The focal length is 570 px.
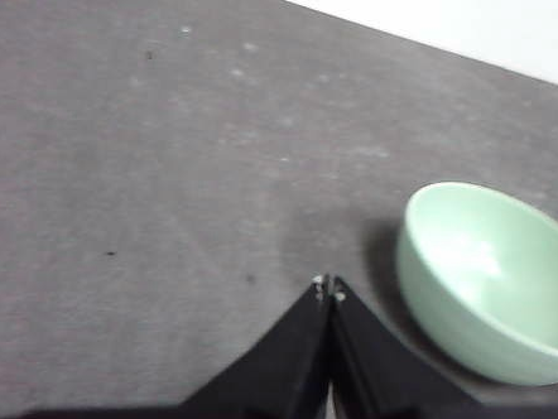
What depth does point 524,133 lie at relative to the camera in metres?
0.651

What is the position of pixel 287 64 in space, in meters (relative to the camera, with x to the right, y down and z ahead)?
(0.008, -0.148, 0.579)

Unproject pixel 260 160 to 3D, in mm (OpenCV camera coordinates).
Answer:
(-13, -36, 421)

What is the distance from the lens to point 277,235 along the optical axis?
0.359 meters

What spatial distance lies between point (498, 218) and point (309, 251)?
130mm

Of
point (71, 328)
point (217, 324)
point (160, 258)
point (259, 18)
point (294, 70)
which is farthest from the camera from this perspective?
point (259, 18)

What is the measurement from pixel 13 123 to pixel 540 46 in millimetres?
744

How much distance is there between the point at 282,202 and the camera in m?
0.388

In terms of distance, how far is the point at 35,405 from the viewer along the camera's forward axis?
233 mm

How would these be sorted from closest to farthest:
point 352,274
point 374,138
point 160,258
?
1. point 160,258
2. point 352,274
3. point 374,138

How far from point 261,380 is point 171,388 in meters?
0.181

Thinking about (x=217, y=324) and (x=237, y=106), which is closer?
(x=217, y=324)

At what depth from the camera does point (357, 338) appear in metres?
0.099

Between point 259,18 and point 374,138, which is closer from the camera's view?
point 374,138

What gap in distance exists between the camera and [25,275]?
0.278 metres

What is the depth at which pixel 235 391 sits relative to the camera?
0.085 m

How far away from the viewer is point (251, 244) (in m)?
0.344

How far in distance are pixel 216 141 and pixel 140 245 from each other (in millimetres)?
130

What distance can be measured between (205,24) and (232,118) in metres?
0.183

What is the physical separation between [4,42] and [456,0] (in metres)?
0.579

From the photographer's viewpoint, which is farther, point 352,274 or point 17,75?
point 17,75

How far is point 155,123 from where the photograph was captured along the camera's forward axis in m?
0.414

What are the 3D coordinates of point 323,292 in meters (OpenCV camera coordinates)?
(0.010, 0.018, 0.122)
